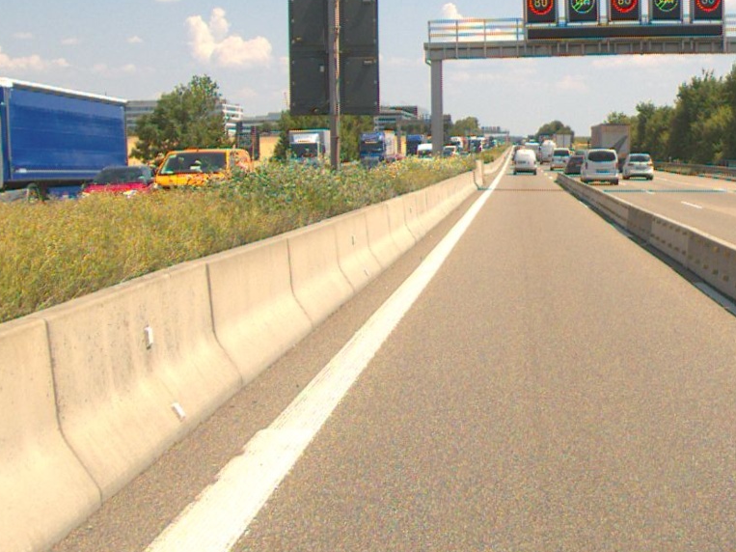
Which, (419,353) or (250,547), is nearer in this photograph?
(250,547)

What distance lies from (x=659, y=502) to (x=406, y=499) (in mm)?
1157

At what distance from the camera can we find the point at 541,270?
2155 cm

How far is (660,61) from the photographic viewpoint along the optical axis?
69806mm

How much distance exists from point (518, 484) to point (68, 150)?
44.5 m

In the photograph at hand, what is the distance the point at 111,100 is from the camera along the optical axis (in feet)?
184

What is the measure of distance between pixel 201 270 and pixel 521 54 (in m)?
62.0

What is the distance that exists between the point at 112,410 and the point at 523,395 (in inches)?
128

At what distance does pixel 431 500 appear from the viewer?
714 cm

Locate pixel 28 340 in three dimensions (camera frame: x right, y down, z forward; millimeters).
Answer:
(-1390, 244, 6692)

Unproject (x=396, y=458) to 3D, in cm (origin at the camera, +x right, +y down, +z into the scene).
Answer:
(15, 89, 811)

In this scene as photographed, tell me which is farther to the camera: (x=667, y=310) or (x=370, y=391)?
(x=667, y=310)

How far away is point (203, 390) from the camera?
30.9 feet

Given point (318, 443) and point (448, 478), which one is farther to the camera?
point (318, 443)

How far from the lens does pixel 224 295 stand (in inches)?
428

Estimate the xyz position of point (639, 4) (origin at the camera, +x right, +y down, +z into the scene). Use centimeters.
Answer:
(1222, -1172, 6935)

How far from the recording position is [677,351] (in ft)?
40.7

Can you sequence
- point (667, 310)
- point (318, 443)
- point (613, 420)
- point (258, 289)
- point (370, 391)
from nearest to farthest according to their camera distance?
point (318, 443) < point (613, 420) < point (370, 391) < point (258, 289) < point (667, 310)

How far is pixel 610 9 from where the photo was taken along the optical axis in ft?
228

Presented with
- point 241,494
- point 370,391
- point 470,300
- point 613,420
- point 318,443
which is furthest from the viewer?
point 470,300

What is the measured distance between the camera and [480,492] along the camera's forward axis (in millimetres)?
7254

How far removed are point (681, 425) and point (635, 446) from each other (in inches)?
27.2

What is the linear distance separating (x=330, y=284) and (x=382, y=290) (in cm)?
237
